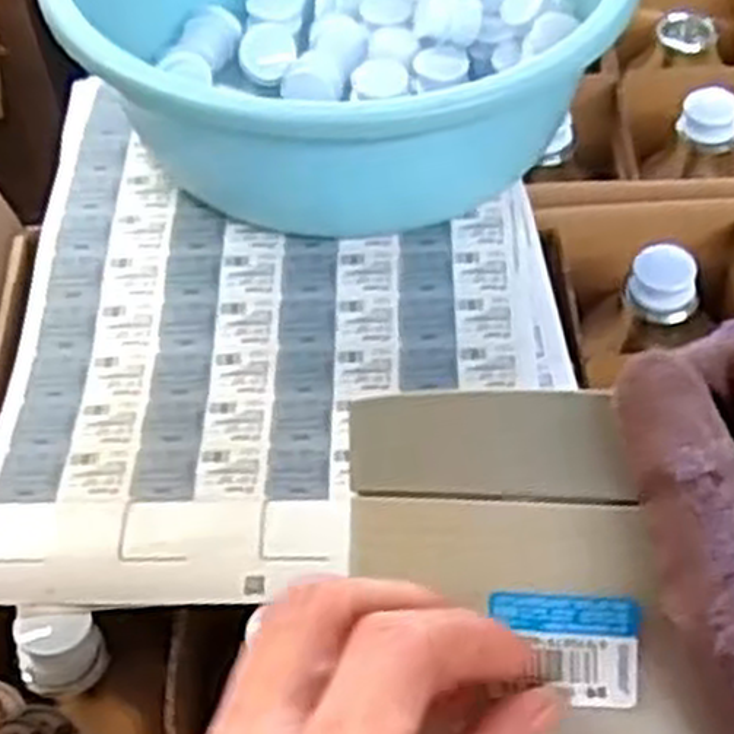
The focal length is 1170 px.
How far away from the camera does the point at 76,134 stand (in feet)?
2.779

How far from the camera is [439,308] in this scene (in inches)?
28.32

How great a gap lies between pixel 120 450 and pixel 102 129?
275 mm

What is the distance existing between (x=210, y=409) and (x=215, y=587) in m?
0.120

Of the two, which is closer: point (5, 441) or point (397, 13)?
point (5, 441)

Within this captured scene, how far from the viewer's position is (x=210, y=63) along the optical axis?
0.849 m

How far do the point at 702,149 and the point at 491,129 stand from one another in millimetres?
185

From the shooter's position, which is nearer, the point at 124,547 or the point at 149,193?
the point at 124,547

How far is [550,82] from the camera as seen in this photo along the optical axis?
2.395 ft

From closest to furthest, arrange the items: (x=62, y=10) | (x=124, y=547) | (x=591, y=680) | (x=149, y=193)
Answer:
(x=591, y=680) < (x=124, y=547) < (x=62, y=10) < (x=149, y=193)

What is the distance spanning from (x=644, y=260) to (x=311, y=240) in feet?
0.696

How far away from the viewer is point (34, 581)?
0.606 m

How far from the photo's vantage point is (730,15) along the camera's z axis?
93.6 centimetres

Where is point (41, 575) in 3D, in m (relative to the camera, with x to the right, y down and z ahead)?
(-0.168, 0.108, 0.608)

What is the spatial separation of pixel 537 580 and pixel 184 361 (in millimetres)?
462

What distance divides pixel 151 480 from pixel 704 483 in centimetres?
44.2

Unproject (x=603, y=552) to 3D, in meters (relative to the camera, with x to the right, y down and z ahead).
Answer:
(0.055, 0.043, 0.270)

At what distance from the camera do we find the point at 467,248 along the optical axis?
74.9 centimetres

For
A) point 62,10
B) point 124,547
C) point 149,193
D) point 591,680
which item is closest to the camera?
point 591,680

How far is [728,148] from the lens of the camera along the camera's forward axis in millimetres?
823

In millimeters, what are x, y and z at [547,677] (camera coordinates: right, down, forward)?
(42, 72, 267)

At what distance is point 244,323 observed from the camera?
0.725 m

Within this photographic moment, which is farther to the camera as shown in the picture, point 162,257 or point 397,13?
point 397,13
